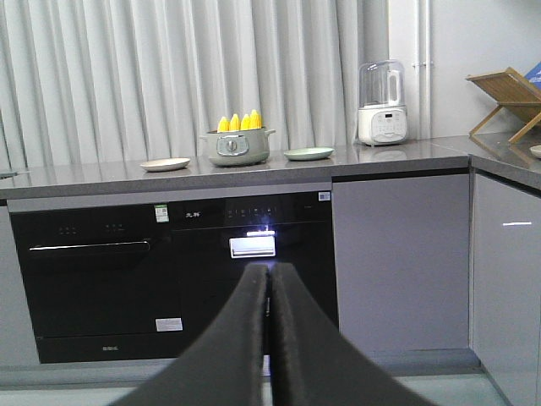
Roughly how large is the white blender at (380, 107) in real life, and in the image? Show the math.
Real size ≈ 35.7 cm
Edges: (380, 62), (380, 144)
Apparent size = 144 − 62 = 82 px
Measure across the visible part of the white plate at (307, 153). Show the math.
Real size ≈ 17.7 cm
Edges: (286, 156), (332, 151)
Apparent size = √((332 − 286)² + (156 − 151)²) = 46 px
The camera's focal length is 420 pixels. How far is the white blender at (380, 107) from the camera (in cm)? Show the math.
Distance = focal length × real size / apparent size = 420 × 35.7 / 82 = 182.9 cm
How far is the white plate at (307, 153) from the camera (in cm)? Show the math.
Distance = focal length × real size / apparent size = 420 × 17.7 / 46 = 161.6 cm
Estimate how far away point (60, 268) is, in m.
1.587
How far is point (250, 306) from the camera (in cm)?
9.1
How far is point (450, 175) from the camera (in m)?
1.431
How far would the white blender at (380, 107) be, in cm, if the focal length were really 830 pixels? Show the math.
Distance = focal length × real size / apparent size = 830 × 35.7 / 82 = 361.4 cm
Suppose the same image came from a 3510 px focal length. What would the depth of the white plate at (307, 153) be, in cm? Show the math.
Distance = focal length × real size / apparent size = 3510 × 17.7 / 46 = 1350.6 cm
